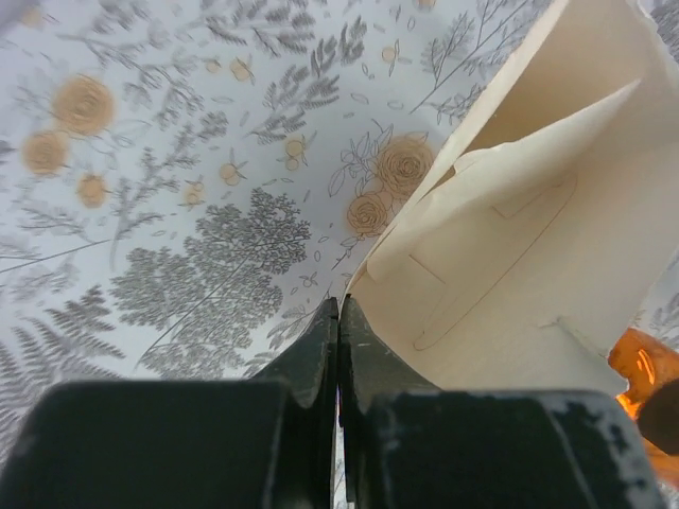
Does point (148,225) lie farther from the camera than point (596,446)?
Yep.
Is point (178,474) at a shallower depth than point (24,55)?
Yep.
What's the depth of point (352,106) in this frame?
~28.1 centimetres.
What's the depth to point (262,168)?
~28.2 centimetres.
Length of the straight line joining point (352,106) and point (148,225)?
~16.1 centimetres.
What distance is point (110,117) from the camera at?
~27.5 centimetres.
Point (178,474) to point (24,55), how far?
~34.4 centimetres.
